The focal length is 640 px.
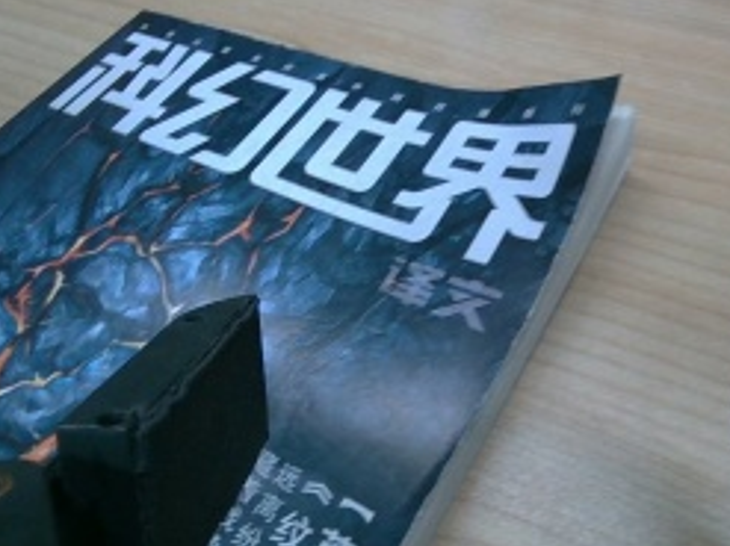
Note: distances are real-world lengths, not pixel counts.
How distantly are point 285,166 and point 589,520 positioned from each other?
0.12 m

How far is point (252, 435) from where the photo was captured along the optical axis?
9.2 centimetres

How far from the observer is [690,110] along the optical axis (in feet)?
0.56

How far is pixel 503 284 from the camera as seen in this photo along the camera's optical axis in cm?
13.7

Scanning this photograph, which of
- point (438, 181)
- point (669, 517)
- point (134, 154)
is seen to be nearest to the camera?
point (669, 517)

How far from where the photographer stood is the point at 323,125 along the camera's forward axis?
7.32 inches

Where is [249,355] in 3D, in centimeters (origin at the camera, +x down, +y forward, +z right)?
(1.1, 9.0, -1.5)

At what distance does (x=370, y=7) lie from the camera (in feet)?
0.76

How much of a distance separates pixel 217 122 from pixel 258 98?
0.047 ft

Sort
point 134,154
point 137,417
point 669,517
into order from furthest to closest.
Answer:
point 134,154, point 669,517, point 137,417

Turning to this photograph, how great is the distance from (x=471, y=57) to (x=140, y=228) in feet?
0.37

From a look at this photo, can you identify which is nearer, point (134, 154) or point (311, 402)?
point (311, 402)

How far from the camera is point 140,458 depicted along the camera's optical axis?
66 millimetres

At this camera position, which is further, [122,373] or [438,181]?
[438,181]

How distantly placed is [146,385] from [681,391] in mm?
108

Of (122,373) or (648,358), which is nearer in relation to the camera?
(122,373)

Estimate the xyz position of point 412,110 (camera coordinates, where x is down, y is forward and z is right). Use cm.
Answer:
(-4.6, 18.2, 1.4)

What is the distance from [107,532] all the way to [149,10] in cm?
23.8

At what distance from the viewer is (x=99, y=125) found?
8.27 inches

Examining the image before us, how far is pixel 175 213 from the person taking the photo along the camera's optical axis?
0.18 meters

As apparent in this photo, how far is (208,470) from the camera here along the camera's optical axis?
0.08 m

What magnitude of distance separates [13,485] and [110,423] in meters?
0.01

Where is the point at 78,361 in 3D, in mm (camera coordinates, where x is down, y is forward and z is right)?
(21, 157, -65)
